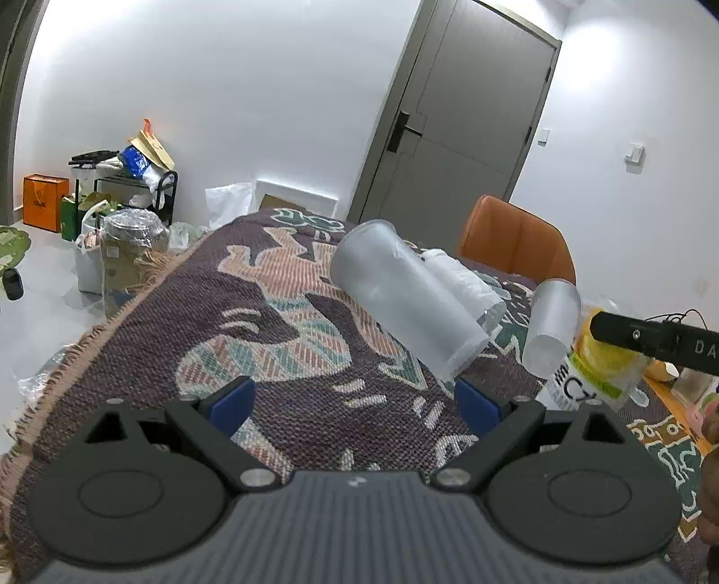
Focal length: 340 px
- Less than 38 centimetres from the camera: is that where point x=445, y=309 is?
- Yes.
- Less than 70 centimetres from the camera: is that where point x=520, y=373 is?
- Yes.
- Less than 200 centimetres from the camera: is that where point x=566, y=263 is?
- Yes.
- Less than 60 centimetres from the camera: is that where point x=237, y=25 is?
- No.
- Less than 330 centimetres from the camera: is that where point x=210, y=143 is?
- Yes.
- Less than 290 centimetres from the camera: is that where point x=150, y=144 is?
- Yes.
